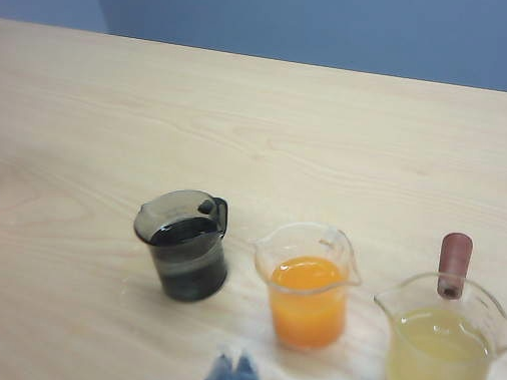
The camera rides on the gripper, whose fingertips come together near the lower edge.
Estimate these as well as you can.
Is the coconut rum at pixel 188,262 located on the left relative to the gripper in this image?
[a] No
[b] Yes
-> [b] Yes
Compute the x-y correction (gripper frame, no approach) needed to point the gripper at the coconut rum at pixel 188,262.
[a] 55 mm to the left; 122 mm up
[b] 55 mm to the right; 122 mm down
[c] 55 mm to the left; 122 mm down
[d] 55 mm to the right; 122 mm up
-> [c] 55 mm to the left; 122 mm down
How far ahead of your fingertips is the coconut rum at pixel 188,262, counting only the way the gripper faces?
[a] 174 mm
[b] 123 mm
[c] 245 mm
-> [a] 174 mm
